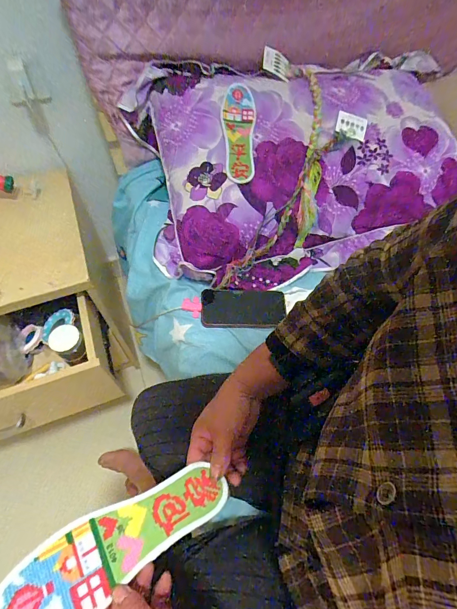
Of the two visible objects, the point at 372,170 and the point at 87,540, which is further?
the point at 372,170

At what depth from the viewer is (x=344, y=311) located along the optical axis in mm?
349

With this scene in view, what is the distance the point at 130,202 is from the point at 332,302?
1.883 feet

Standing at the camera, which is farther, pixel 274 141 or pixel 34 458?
pixel 34 458

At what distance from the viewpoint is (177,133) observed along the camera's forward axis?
2.169 ft

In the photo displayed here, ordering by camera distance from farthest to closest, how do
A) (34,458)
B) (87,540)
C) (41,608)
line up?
(34,458)
(87,540)
(41,608)

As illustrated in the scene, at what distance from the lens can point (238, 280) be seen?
65.1cm

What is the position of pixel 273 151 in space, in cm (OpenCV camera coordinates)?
(8.9, -30.3, 65.7)

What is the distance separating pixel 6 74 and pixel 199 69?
0.385 metres

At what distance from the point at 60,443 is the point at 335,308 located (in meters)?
1.148

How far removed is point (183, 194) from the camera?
0.636m

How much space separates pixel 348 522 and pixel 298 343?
0.623 ft

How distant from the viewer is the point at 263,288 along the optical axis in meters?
0.646

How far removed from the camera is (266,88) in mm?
685

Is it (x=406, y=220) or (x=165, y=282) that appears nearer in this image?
(x=165, y=282)

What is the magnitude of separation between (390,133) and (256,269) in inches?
16.23

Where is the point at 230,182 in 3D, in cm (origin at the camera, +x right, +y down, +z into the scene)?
(0.4, -23.3, 62.9)

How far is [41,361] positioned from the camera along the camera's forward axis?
0.762 metres

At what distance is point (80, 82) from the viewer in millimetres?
671

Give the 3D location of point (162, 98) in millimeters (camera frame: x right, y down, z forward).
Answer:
(-133, -418, 674)

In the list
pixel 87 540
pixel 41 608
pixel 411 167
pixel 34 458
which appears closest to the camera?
pixel 41 608

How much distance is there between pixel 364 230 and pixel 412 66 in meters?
0.590

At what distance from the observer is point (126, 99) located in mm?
683
